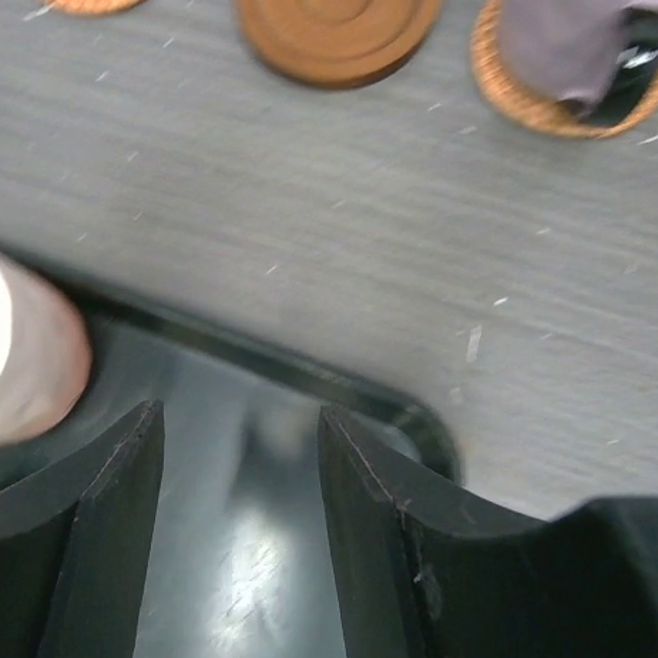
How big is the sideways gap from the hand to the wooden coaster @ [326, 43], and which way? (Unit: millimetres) Right by 44 mm.
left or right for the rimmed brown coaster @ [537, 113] Right.
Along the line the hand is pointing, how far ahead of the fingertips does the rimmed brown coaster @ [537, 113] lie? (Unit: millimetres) 185 mm.
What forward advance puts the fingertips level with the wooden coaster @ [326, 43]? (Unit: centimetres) 23.0 cm.
